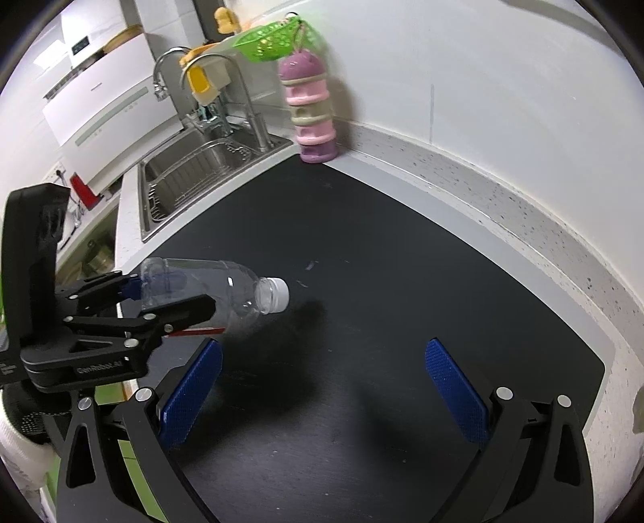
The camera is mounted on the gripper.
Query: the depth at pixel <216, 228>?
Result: Pixel <216, 228> sits about 37.8 cm away.
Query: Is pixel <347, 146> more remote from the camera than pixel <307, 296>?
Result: Yes
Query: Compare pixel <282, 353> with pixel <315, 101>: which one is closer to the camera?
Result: Pixel <282, 353> is closer to the camera.
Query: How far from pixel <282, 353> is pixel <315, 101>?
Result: Around 37.4 cm, point to point.
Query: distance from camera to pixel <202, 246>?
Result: Maybe 36.0 cm.
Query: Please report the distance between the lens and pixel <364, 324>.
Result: The camera is 24.4 cm from pixel <364, 324>.
